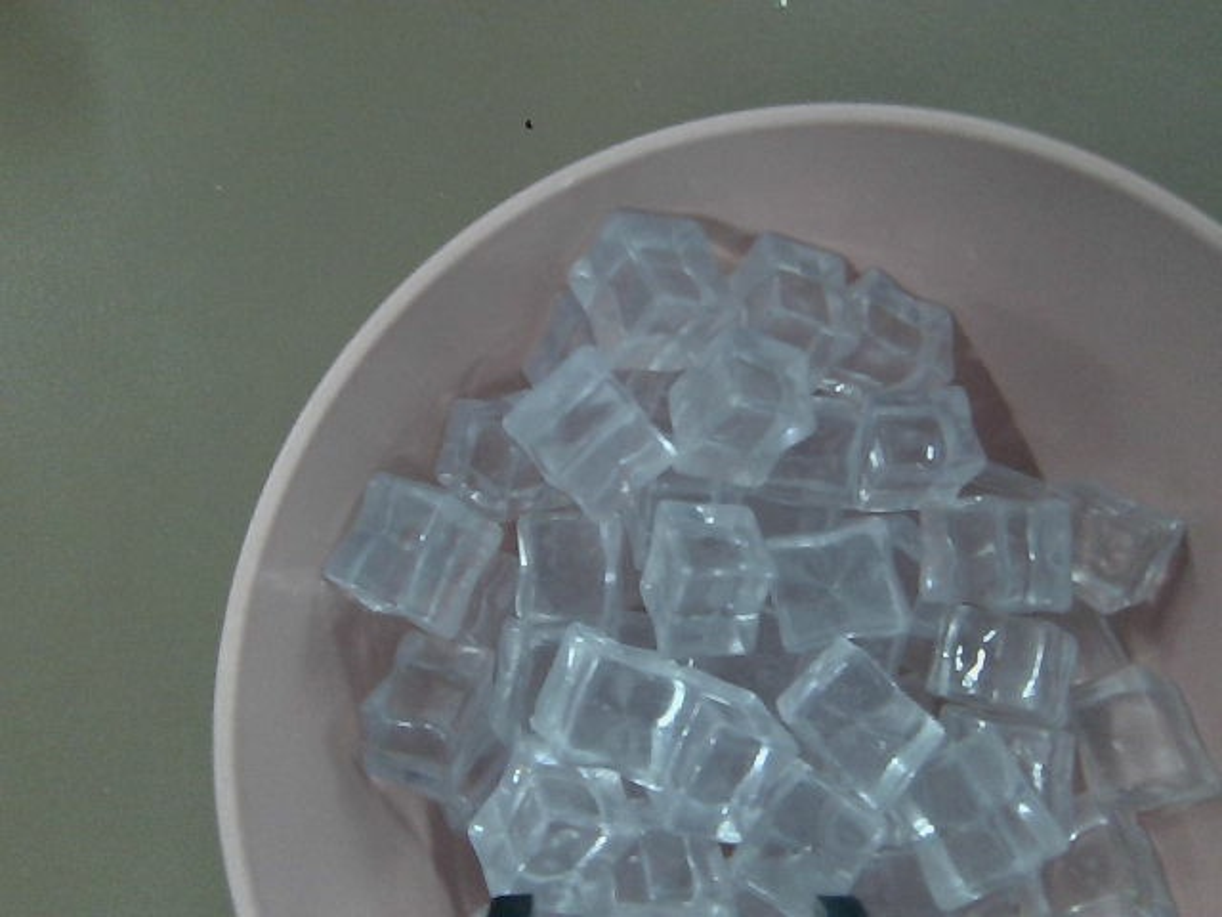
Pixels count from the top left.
Measured across, the ice at (413, 554) comes to 2.6 cm.
Looking through the camera, the ice at (413, 554) is about 17.0 cm away.
